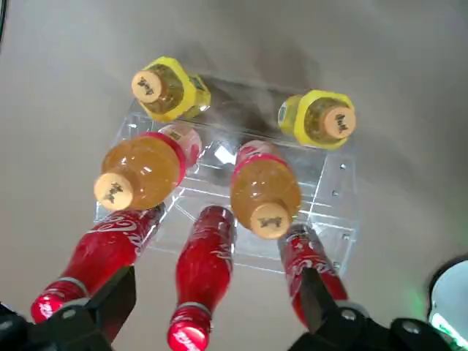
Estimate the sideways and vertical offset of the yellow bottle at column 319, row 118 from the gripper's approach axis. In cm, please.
In the tool frame, pointing the fingers straight at the yellow bottle at column 319, row 118 calls for a shift of 8.8 cm to the right and 9.4 cm up.
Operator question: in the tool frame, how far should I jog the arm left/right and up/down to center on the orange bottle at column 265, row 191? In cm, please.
Aligning the claw with the orange bottle at column 265, row 191 in gripper coordinates takes 3.2 cm to the right and 3.1 cm up.
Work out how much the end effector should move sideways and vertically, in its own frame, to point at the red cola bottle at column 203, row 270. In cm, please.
The sideways and vertical offset from the gripper's axis to the red cola bottle at column 203, row 270 is 1.9 cm to the left and 3.2 cm down.
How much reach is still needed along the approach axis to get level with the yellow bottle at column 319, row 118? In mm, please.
The along-axis distance from the fingertips to the yellow bottle at column 319, row 118 works out to 135 mm.
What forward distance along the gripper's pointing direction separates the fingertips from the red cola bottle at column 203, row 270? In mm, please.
Ignoring sideways offset, the red cola bottle at column 203, row 270 is ahead of the fingertips along the gripper's pointing direction by 70 mm.
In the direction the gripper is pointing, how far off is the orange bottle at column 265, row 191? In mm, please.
For the fingertips to be even with the orange bottle at column 265, row 191, the arm must advance 81 mm.
